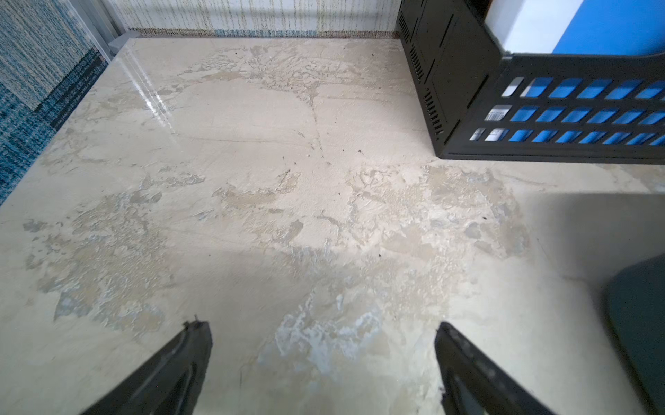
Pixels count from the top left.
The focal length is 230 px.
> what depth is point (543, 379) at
It's 13.5 centimetres away.
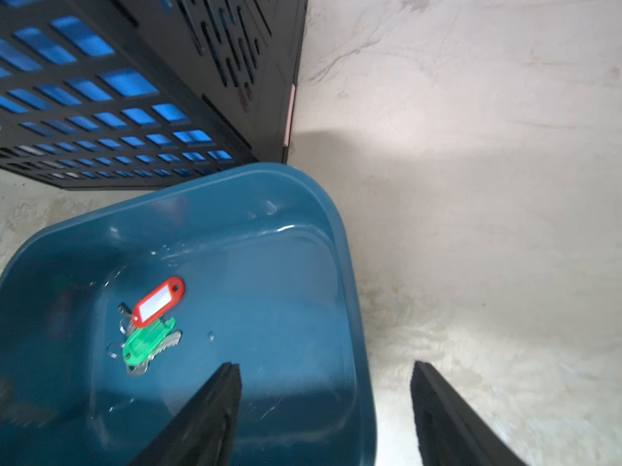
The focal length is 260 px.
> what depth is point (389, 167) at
It's 19.1 centimetres away.
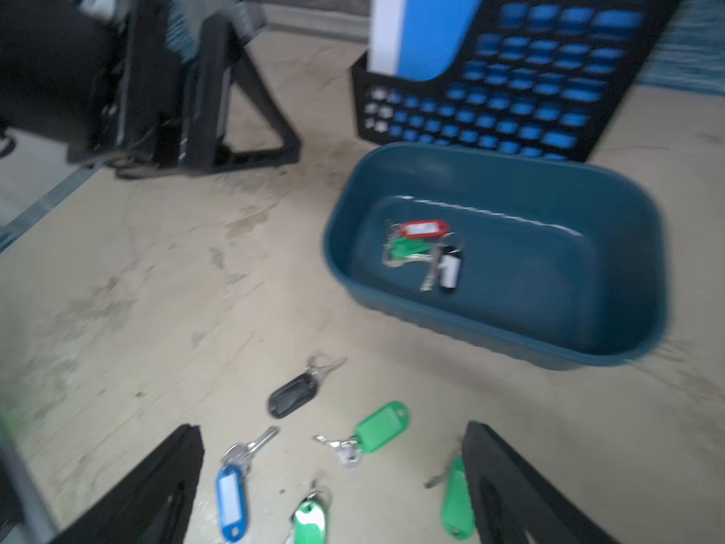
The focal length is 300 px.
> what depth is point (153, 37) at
It's 12.9 centimetres away.
